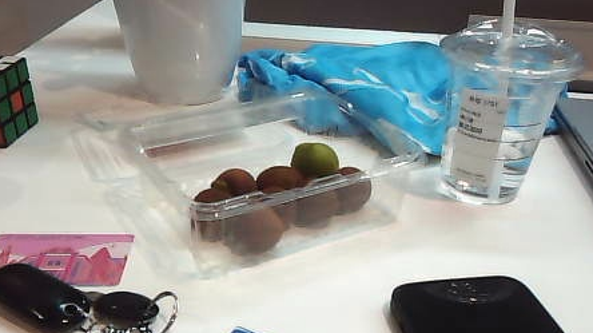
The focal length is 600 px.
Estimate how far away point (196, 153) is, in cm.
49.6
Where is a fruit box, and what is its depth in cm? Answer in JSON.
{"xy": [182, 150], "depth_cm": 49.8}
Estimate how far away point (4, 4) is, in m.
2.781
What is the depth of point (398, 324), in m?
0.331
